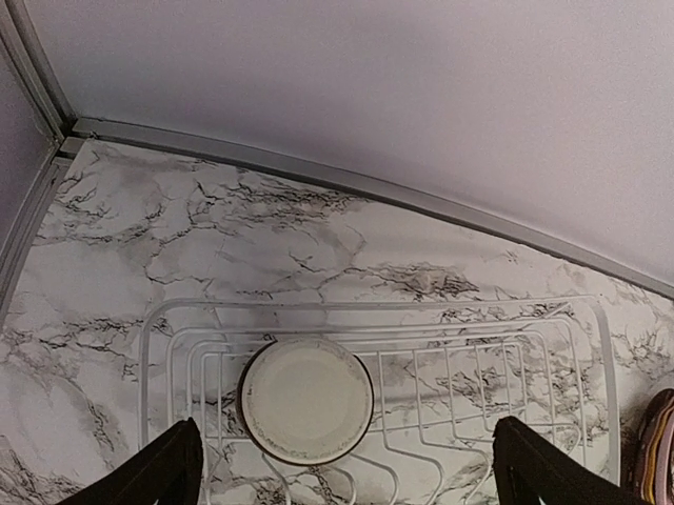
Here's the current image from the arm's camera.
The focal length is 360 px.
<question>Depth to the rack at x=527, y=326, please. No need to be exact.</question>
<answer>33 cm.</answer>
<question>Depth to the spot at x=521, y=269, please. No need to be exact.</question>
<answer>36 cm.</answer>
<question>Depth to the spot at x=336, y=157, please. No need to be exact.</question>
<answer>35 cm.</answer>
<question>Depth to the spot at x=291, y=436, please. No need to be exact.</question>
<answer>15 cm.</answer>
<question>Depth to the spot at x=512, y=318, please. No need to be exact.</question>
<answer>33 cm.</answer>
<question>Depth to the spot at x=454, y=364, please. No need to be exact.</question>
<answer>30 cm.</answer>
